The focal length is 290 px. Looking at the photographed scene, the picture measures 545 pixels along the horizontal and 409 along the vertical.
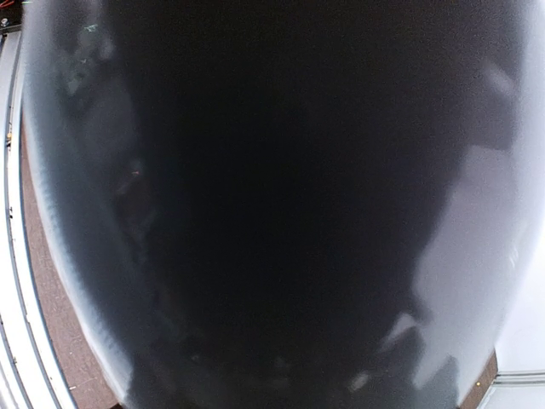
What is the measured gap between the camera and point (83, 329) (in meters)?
0.19

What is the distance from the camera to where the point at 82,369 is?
0.18m

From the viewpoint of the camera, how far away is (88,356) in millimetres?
192

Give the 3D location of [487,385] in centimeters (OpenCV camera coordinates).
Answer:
(47.3, 41.0, 43.5)

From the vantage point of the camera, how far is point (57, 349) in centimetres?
18.0

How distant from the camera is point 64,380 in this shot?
17.3 cm

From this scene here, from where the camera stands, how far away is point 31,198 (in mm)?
207

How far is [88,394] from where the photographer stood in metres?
0.18

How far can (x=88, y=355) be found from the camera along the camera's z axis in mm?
192

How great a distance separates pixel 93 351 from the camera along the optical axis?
0.20 metres
